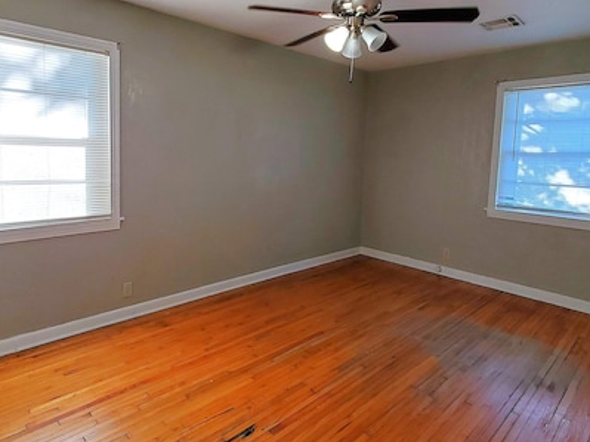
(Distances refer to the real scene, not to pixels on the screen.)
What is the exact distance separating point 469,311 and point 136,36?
3.78m

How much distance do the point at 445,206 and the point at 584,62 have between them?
1.90m

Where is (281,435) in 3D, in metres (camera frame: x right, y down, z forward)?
(-0.08, 1.06, 2.07)

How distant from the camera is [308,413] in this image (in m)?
2.25

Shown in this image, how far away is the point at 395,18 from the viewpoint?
2150mm

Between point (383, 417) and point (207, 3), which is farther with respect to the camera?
point (207, 3)

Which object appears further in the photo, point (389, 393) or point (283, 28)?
point (283, 28)

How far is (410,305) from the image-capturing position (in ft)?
12.6

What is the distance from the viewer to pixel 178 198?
11.2 feet

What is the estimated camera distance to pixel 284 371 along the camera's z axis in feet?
8.65

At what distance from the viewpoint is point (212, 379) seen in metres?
2.51

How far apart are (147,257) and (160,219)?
0.34 metres

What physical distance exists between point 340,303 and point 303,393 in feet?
4.70

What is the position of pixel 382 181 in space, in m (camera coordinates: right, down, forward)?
(1.15, -0.57, 5.19)

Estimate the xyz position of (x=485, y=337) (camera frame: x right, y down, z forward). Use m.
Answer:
(1.50, 0.89, 3.27)

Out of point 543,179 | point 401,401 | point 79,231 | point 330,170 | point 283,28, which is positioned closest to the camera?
point 401,401

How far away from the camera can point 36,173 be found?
2.58 m

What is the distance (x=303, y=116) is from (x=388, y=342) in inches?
101

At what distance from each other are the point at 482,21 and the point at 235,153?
2.43m

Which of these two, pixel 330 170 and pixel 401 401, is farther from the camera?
pixel 330 170

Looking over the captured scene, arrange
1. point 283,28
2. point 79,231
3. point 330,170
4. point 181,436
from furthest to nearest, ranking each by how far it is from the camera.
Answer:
point 330,170, point 283,28, point 79,231, point 181,436

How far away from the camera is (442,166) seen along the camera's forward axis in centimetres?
461

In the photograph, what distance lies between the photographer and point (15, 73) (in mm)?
2357
